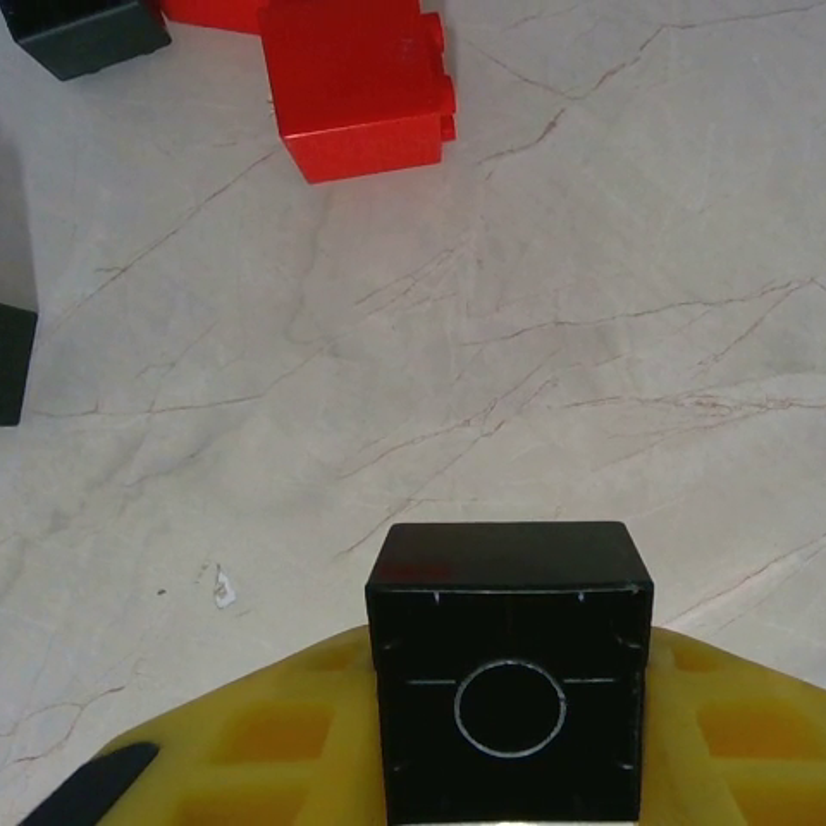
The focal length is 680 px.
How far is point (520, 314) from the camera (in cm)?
19.3
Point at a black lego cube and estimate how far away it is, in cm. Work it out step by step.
Pixel: (510, 627)
Edges: (377, 673), (644, 673)
Apparent size = 644 - 377 = 267 px
Real size ~ 3.0 cm
Distance = focal length * real size / apparent size = 680 * 3.0 / 267 = 7.6 cm
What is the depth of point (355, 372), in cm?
18.9
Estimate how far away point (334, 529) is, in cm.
18.8
